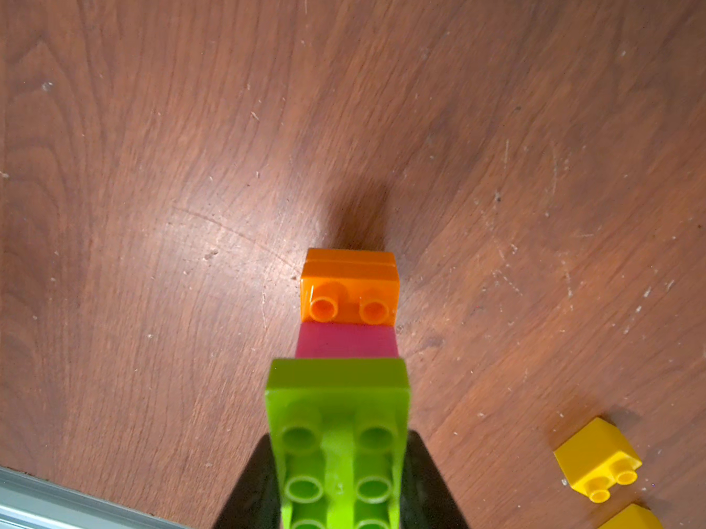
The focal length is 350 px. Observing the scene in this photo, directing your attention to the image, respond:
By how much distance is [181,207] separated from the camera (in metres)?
0.146

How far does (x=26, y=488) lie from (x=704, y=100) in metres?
0.422

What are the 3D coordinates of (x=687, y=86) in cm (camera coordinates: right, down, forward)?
(11.6, -5.8, 12.3)

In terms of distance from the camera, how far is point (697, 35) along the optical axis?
0.383 ft

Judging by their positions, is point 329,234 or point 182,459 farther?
point 182,459

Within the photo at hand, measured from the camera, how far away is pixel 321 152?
0.443ft

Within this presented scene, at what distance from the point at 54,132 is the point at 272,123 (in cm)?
8.8

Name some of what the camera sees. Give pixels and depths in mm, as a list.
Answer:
- long green brick (340, 462): 82 mm
- pink brick (345, 342): 109 mm

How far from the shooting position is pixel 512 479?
213 mm

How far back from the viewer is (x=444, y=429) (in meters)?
0.197

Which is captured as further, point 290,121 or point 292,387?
point 290,121

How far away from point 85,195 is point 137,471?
16.7 cm

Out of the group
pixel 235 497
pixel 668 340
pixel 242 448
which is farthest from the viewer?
pixel 242 448

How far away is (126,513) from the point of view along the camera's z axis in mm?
259

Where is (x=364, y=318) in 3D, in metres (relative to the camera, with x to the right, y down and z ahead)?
(0.003, 0.016, 0.114)

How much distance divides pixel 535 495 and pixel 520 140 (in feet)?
0.660

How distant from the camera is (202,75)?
12.5 centimetres

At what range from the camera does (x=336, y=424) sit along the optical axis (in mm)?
78
